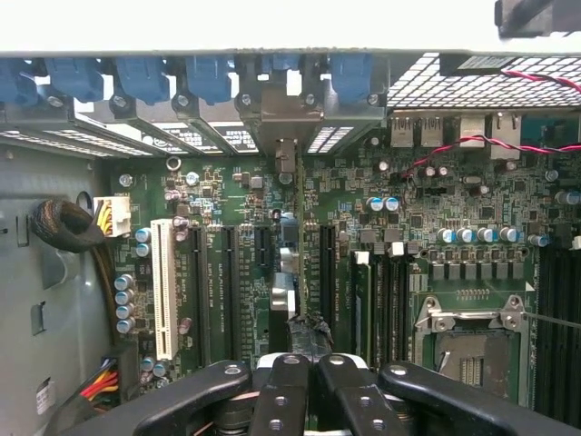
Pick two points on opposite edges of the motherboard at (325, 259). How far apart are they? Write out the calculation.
Physical size ≈ 27.4 cm
Opposite edges: (115, 252), (538, 268)
Size in the image = √((538 − 115)² + (268 − 252)²) = 423 px
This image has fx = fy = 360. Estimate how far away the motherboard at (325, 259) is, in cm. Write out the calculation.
Depth = focal length × physical size ÷ size in the image = 360 × 27.4 ÷ 423 = 23.3 cm
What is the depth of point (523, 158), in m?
0.23
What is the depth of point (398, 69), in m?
0.13
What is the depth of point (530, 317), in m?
0.23
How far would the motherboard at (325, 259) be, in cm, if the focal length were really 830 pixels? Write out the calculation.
Depth = focal length × physical size ÷ size in the image = 830 × 27.4 ÷ 423 = 53.8 cm
